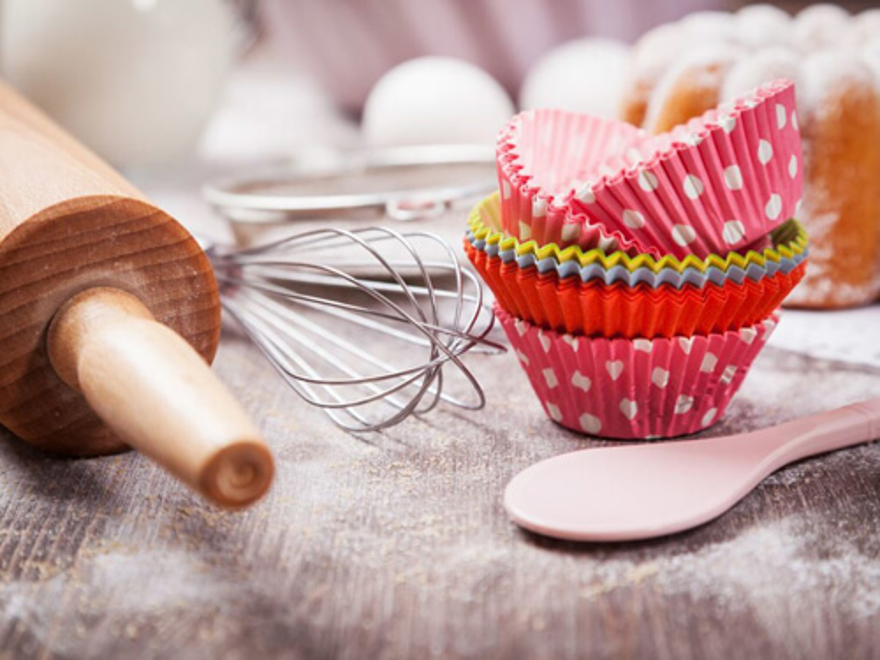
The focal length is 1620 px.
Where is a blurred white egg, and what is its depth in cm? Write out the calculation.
Position in the image: (435, 104)
Endpoints: (365, 110), (509, 101)
Size in pixels = √((509 − 365)² + (110 − 101)²) = 144 px
Physical size ≈ 4.9 cm
Distance from the camera = focal length × physical size / size in pixels = 1620 × 4.9 / 144 = 55.1 cm
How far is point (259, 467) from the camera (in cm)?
27.5
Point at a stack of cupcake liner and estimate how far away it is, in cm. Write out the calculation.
Position in the image: (641, 257)
Endpoints: (535, 391), (785, 81)
Size in pixels = √((785 − 535)² + (391 − 81)²) = 398 px
Physical size ≈ 8.0 cm
Distance from the camera = focal length × physical size / size in pixels = 1620 × 8.0 / 398 = 32.6 cm
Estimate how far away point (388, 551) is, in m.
0.302
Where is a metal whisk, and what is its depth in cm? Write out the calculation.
Position in the image: (361, 319)
Endpoints: (217, 277), (502, 347)
Size in pixels = √((502 − 217)² + (347 − 277)²) = 293 px
Physical size ≈ 7.3 cm
Distance from the camera = focal length × physical size / size in pixels = 1620 × 7.3 / 293 = 40.4 cm
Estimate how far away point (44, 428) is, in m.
0.327
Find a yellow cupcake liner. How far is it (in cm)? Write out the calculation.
Position in the image: (595, 256)
Endpoints: (472, 231), (803, 252)
Size in pixels = √((803 − 472)² + (252 − 231)²) = 332 px
Physical size ≈ 7.1 cm
Distance from the camera = focal length × physical size / size in pixels = 1620 × 7.1 / 332 = 34.6 cm
